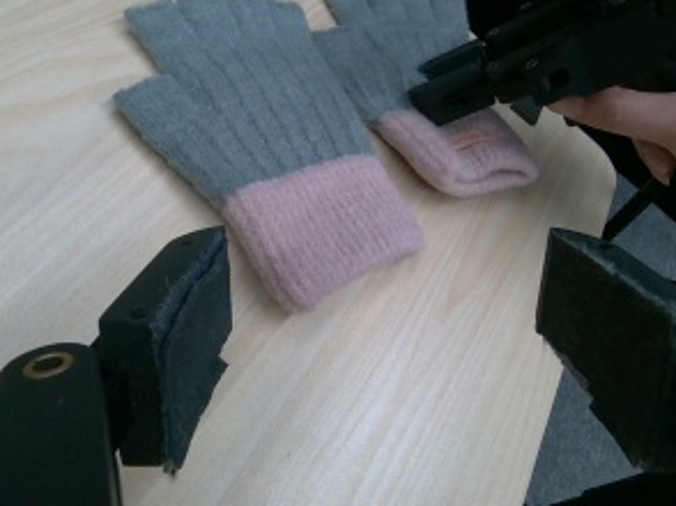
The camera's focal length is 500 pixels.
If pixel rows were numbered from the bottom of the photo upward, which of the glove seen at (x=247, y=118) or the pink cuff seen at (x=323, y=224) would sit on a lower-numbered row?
the pink cuff

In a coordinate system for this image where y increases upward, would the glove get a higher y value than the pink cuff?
yes

